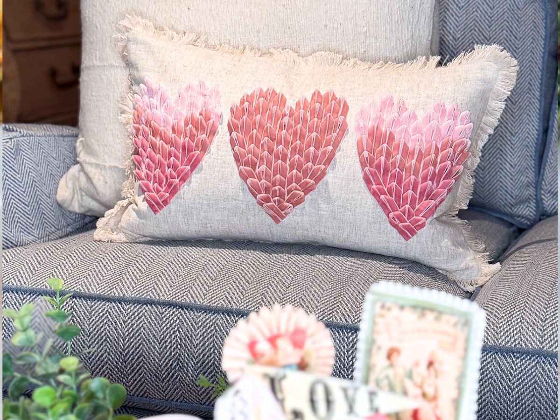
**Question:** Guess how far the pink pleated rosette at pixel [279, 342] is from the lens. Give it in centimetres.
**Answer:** Maybe 74.7 centimetres.

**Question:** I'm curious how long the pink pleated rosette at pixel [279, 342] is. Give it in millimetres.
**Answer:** I make the pink pleated rosette at pixel [279, 342] about 90 millimetres.

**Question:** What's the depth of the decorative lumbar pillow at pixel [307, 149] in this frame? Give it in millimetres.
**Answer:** I'd say 1129 millimetres.

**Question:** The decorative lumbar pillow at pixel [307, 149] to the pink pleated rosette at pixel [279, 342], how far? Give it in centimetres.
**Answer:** Straight line: 42.7 centimetres.

